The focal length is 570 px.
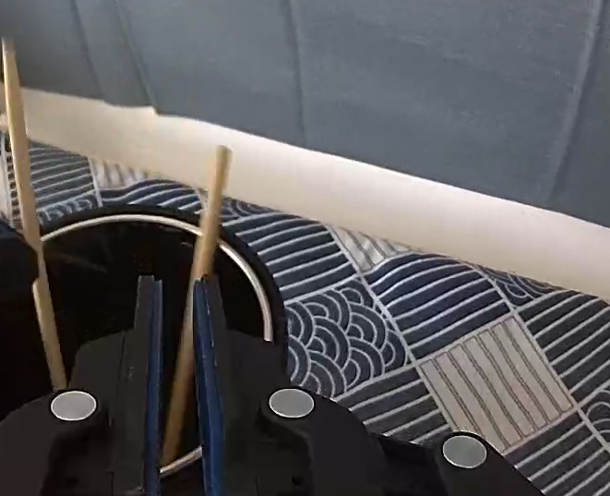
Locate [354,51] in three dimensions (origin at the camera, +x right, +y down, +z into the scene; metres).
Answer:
(0.036, -0.127, 0.361)

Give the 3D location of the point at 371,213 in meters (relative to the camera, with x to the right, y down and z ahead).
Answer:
(0.050, -0.024, 0.421)

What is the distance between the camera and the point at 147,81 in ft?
1.50

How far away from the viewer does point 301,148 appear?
0.45 m

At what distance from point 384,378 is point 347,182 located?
0.17 m

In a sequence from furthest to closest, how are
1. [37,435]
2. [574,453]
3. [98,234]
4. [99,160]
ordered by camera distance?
[99,160] → [574,453] → [98,234] → [37,435]

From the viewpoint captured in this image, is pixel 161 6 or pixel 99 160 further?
pixel 99 160

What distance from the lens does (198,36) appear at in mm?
403

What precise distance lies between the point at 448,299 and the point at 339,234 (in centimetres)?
9.2

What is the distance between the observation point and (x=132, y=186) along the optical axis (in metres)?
0.43

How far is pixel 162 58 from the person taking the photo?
0.43 metres

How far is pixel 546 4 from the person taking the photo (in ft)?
0.93

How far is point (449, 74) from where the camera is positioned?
0.35 m

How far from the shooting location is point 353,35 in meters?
0.35

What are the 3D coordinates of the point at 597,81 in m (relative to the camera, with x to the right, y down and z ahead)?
(0.184, -0.089, 0.305)

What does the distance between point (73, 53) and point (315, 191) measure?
0.850 feet

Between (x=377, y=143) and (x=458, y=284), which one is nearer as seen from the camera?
(x=458, y=284)

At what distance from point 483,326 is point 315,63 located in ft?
0.69

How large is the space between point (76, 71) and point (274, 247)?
0.897 feet

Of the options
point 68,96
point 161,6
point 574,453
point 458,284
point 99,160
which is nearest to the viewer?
point 574,453

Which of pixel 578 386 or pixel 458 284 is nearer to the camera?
pixel 578 386

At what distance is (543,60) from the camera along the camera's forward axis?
311 millimetres

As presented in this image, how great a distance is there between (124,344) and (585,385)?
0.31 metres
